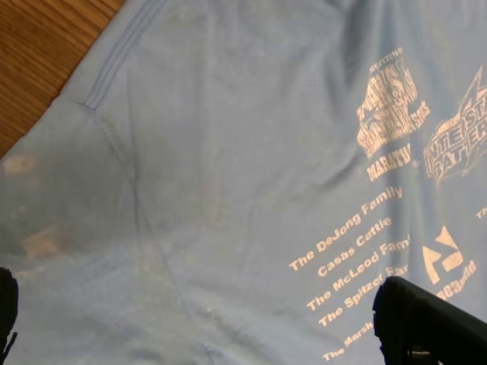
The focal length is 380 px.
In camera coordinates, the blue fabric at <209, 145> has a depth of 26 cm.
